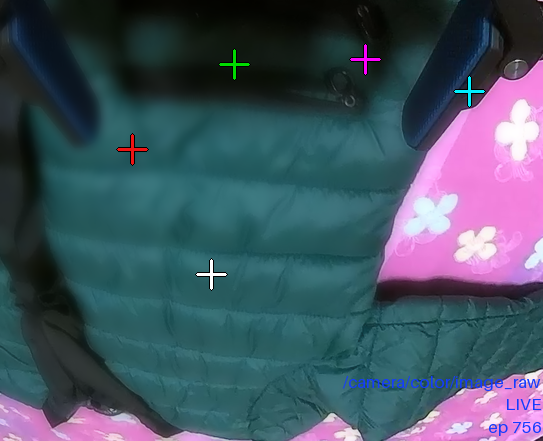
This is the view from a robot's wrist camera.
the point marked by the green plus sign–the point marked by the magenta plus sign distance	59mm
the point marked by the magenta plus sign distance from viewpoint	151mm
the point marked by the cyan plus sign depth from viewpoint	79mm
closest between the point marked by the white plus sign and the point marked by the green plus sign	The point marked by the green plus sign
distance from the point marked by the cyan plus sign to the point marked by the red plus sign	151mm
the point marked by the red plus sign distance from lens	172mm
